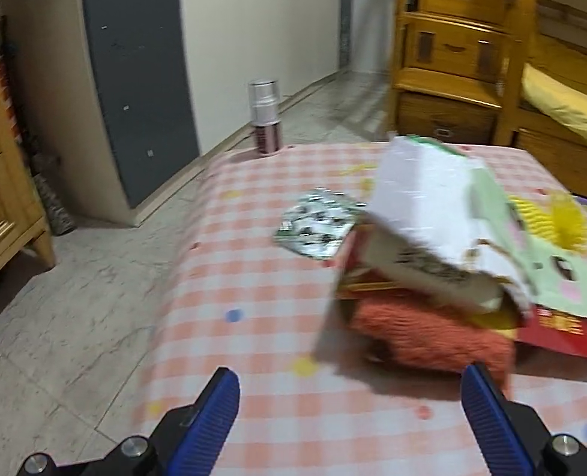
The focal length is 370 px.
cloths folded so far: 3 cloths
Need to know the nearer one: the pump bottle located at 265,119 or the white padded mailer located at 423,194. the white padded mailer
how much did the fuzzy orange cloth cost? i can't tell what it cost from a photo.
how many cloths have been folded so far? 3 cloths
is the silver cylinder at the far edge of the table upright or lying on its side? upright
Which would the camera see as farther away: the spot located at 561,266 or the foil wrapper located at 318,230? the foil wrapper
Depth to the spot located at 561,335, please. about 182 mm
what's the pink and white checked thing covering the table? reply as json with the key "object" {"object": "tablecloth"}
